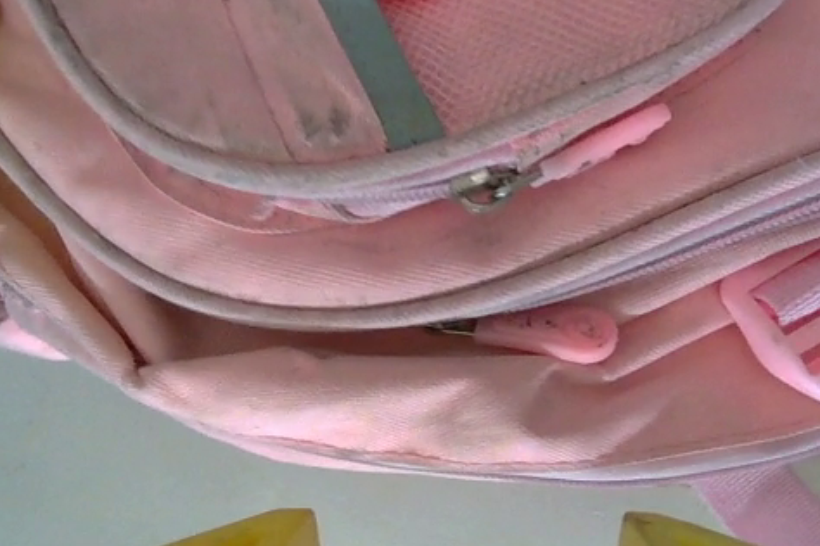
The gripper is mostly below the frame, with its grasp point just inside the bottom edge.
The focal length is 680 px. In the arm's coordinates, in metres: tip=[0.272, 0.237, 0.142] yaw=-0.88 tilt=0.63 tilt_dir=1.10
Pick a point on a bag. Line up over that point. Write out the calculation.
Bag: pixel (481, 406)
Where the gripper would land: (580, 446)
Gap right in the image ~ -0.012 m
Gap up in the image ~ 0.015 m
Image right, in the arm's axes = (cos(yaw), sin(yaw)) = (cos(-0.88), sin(-0.88)) = (0.637, -0.771)
Image up, in the arm's axes = (-sin(yaw), cos(yaw)) = (0.771, 0.637)
Move = gap right * image right + gap up * image up = -0.012 * (0.637, -0.771) + 0.015 * (0.771, 0.637) = (0.004, 0.019) m
Target = tip + move = (0.272, 0.237) + (0.004, 0.019) = (0.276, 0.256) m
Length of the move = sqrt(0.004**2 + 0.019**2) = 0.019 m
Lined up before the move (within 0.02 m)? 0.019 < 0.02, so yes
